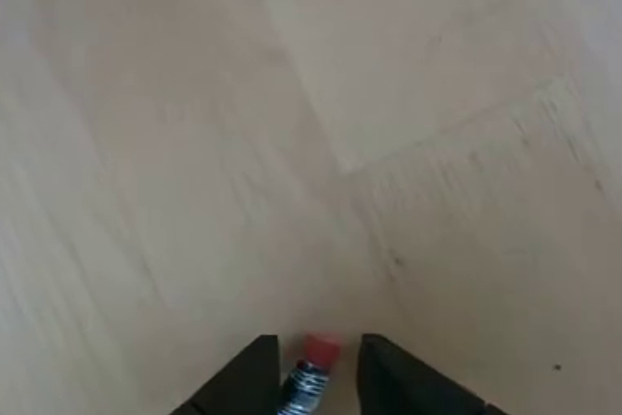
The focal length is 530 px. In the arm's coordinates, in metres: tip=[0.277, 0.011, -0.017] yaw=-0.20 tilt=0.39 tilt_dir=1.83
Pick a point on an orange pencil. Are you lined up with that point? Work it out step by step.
Orange pencil: at (306, 383)
Going straight down, the gripper lands at: (320, 358)
Gap right in the image ≈ -0.002 m
Gap up in the image ≈ -0.002 m
Image right, in the arm's axes = (cos(yaw), sin(yaw)) = (cos(-0.20), sin(-0.20)) = (0.980, -0.199)
Image up, in the arm's axes = (-sin(yaw), cos(yaw)) = (0.199, 0.980)
Move = gap right × image right + gap up × image up = -0.002 × (0.980, -0.199) + (-0.002) × (0.199, 0.980) = (-0.002, -0.002) m
New position = tip + move = (0.277, 0.011) + (-0.002, -0.002) = (0.275, 0.009) m
Length of the move = √((-0.002)² + (-0.002)²) = 0.003 m
Lined up (within 0.02 m)? 0.003 < 0.02, so yes
